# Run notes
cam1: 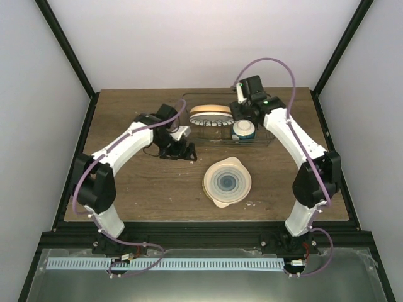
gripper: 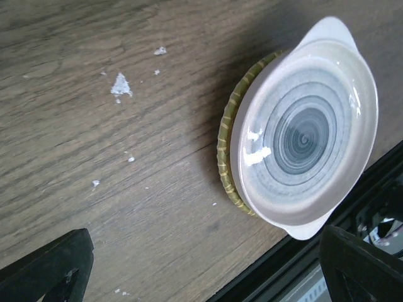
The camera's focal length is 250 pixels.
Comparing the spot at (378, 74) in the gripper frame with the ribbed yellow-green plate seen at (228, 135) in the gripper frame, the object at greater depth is the spot at (378, 74) in the gripper frame.
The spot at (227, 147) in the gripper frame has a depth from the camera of 21.8 centimeters.
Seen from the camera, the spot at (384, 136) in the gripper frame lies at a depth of 40.3 centimeters.
